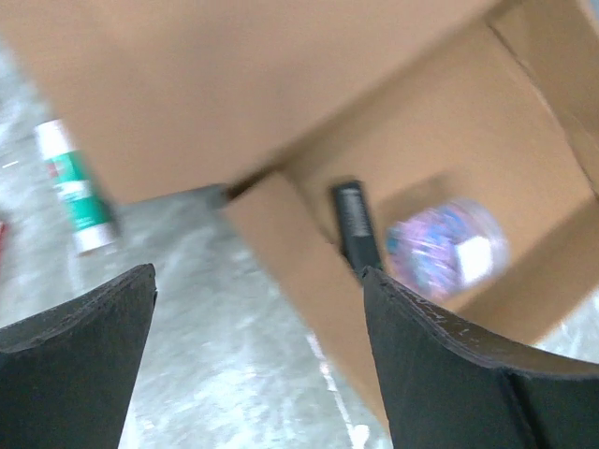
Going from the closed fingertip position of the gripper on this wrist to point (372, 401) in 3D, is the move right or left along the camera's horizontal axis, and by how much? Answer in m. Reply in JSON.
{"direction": "right", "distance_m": 0.058}

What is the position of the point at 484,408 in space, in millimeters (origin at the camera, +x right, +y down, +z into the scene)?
(29, 29, 65)

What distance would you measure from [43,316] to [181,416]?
0.21 metres

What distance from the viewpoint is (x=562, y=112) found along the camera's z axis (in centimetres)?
32.5

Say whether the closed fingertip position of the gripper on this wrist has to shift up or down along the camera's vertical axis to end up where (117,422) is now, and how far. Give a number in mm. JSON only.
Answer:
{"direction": "down", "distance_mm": 38}

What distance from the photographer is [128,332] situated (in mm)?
118

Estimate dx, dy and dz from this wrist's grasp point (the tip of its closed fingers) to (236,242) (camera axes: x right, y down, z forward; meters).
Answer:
(-0.029, -0.006, 0.128)

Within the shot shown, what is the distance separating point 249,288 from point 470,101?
8.60 inches

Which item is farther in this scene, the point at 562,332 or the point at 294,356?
the point at 562,332

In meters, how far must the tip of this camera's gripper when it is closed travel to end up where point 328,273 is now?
0.10

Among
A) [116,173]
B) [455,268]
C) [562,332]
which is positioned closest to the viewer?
[116,173]

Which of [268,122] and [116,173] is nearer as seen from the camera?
[116,173]

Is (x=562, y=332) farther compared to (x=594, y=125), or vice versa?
(x=562, y=332)

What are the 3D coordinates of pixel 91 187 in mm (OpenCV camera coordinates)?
(-129, -23, 243)

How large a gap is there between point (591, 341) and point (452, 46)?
0.860ft

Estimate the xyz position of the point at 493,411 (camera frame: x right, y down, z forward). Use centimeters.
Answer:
(3.0, 2.9, 6.3)

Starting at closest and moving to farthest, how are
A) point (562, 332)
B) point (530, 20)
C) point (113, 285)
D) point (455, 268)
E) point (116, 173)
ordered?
point (113, 285) → point (116, 173) → point (455, 268) → point (530, 20) → point (562, 332)

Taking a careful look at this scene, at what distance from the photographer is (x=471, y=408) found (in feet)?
0.23

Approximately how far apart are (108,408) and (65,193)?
6.90 inches

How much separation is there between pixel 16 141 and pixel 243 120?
0.496 feet

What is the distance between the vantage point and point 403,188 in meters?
0.30

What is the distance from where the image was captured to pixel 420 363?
93mm

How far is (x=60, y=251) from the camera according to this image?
251mm

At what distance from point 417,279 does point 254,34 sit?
18.2cm

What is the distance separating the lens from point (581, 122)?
0.32 metres

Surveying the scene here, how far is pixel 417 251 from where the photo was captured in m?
0.26

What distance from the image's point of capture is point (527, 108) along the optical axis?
12.88 inches
